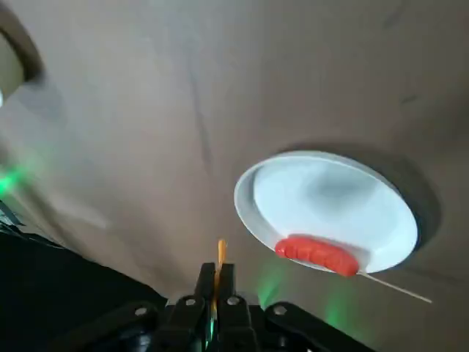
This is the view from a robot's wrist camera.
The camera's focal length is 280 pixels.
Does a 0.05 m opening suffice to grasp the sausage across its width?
Yes.
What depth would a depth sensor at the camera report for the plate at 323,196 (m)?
That's 0.292 m.
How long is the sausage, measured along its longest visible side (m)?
It measures roughly 0.095 m.
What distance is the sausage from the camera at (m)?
Looks like 0.342 m.
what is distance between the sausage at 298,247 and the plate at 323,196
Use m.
roughly 0.084 m
